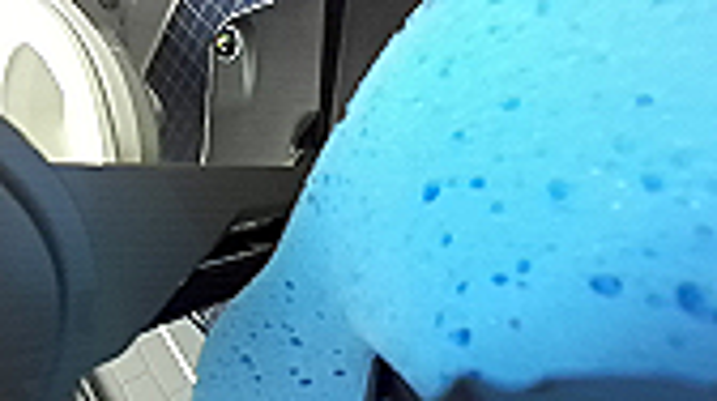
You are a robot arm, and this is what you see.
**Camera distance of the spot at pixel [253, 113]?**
574 millimetres

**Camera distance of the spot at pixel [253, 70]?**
578 millimetres

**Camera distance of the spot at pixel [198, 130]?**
1038 millimetres

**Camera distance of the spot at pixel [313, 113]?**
516 millimetres

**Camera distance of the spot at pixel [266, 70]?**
565 millimetres

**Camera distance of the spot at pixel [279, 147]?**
543 millimetres

